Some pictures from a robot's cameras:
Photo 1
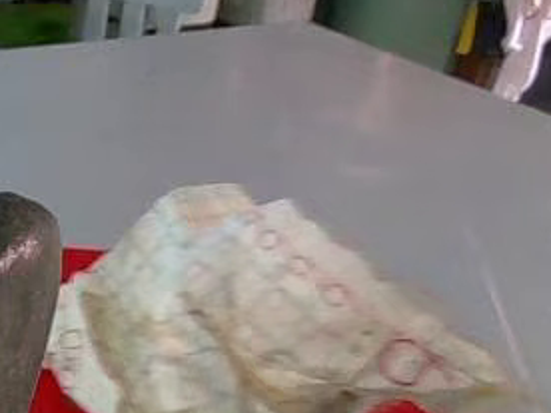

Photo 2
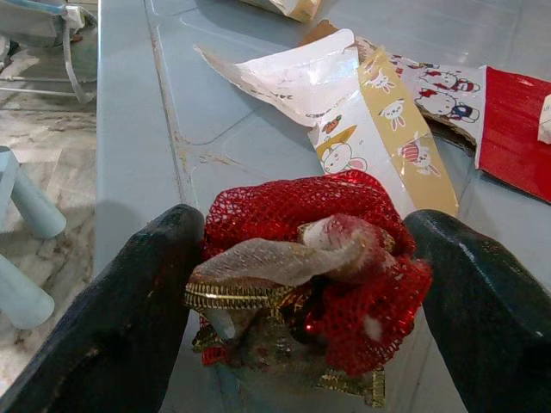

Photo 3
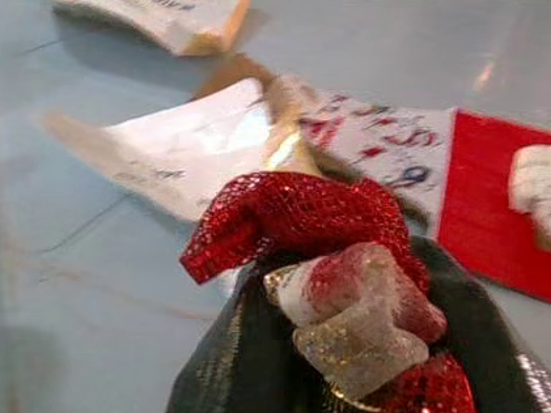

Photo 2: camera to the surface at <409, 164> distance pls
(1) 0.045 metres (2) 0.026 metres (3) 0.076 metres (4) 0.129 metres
(4)
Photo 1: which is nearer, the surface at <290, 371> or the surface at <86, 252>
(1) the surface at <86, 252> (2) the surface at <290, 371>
(2)
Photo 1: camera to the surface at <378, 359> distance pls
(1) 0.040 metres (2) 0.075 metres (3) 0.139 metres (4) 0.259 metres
(4)
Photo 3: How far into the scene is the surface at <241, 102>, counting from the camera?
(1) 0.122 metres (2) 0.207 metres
(2)
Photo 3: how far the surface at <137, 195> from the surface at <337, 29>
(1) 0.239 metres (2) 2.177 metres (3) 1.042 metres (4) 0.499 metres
(1)
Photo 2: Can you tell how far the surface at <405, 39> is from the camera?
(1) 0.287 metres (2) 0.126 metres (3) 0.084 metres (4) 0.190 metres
(1)
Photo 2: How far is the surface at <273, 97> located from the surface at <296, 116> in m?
0.017 metres.
